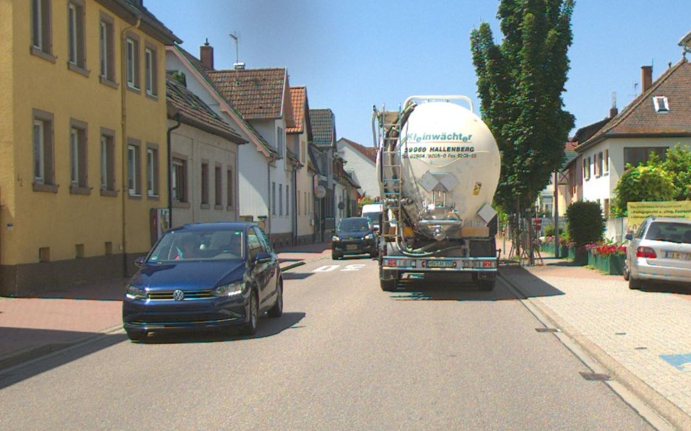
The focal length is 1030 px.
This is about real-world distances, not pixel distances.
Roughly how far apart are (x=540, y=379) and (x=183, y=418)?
145 inches

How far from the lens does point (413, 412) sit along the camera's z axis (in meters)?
8.46

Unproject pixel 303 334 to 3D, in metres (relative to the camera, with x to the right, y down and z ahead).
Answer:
(-0.57, 1.56, 14.40)

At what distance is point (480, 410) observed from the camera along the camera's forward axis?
8.46 meters

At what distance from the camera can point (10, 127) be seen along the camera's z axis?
830 inches

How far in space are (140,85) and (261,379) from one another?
20648 millimetres

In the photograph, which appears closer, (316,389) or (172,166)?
(316,389)

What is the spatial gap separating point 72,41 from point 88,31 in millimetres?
603

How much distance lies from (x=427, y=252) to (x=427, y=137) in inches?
85.0

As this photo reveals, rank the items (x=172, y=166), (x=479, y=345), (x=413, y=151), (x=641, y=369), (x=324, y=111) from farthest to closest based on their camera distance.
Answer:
(x=324, y=111) > (x=172, y=166) > (x=413, y=151) > (x=479, y=345) > (x=641, y=369)

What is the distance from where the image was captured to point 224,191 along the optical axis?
133 ft

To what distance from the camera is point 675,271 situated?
19.8m

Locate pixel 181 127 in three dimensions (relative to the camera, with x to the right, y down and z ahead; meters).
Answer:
(-5.24, -2.68, 34.11)

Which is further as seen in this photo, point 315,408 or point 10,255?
point 10,255

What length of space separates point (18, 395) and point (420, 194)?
425 inches

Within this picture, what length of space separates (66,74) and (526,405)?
1763 centimetres

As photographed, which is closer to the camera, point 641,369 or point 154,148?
point 641,369

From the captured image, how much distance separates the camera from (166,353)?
13.2 m

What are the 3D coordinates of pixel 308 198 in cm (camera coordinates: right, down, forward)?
(-228, -105, 6562)

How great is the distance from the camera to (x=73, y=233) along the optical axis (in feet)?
79.3

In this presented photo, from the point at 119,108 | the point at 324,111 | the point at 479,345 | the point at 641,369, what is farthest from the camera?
the point at 324,111

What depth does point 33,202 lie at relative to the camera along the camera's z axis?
71.9 ft

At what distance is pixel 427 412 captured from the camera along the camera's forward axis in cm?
845
